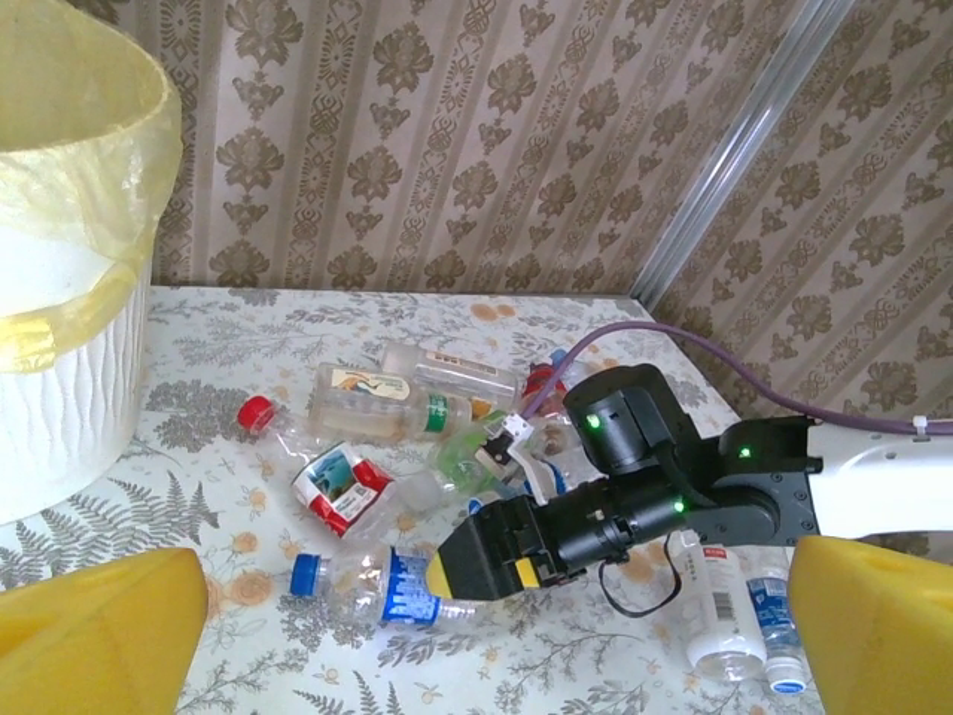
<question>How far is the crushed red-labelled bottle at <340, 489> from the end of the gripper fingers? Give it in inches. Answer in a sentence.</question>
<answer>The gap from the gripper tips to the crushed red-labelled bottle at <340, 489> is around 16.8 inches.</answer>
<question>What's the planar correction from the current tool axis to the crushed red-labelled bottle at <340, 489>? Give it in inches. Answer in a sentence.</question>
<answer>To line the gripper up with the crushed red-labelled bottle at <340, 489> in its own frame, it should move 4.9 inches to the left and 9.6 inches down.</answer>
